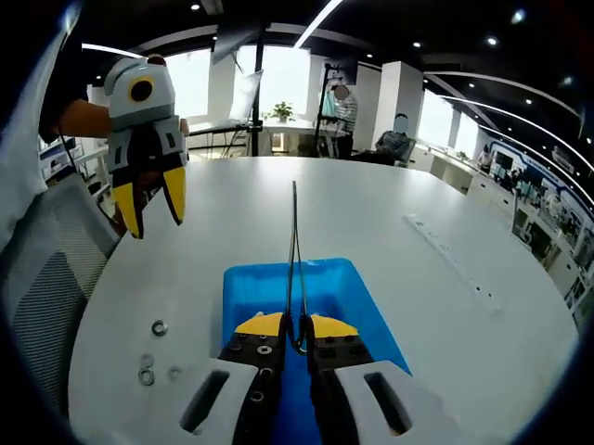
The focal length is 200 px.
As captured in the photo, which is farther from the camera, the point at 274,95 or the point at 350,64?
the point at 274,95

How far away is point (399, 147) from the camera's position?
6.402ft

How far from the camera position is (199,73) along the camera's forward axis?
2730 millimetres

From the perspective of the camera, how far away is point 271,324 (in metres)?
0.093

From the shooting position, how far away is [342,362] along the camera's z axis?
0.201 ft

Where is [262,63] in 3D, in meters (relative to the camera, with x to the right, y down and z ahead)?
(-0.174, -0.792, 0.694)

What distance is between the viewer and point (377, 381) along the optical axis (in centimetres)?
4.8

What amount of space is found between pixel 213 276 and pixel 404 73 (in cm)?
466.2

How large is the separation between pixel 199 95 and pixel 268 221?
430.3cm

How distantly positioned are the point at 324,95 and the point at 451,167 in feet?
7.606

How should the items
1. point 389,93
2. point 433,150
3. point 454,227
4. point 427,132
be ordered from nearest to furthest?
point 454,227
point 433,150
point 389,93
point 427,132

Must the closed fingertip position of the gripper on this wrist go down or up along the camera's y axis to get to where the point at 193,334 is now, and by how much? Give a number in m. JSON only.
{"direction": "down", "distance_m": 0.044}

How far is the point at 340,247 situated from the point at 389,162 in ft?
6.859

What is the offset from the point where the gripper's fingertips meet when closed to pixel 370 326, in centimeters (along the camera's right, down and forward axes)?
(5.7, 2.3, 1.7)

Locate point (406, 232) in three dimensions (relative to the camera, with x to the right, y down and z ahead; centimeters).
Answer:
(21.2, 1.0, 34.5)

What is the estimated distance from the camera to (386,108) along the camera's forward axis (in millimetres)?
3348

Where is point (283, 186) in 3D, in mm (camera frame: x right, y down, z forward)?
(-36, -97, 466)

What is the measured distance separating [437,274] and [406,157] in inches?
89.03

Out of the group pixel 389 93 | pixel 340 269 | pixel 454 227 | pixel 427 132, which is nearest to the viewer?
pixel 340 269

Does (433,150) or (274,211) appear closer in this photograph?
(274,211)

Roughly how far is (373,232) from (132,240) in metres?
0.427

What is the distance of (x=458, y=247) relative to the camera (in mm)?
316

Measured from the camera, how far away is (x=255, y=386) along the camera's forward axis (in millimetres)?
45

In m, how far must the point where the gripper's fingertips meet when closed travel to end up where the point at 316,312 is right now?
0.073

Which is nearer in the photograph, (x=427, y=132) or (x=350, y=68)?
(x=350, y=68)

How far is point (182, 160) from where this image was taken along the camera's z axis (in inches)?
5.99

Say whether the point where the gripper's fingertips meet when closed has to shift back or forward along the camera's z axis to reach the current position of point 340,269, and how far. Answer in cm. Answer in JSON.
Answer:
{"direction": "forward", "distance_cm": 6.5}
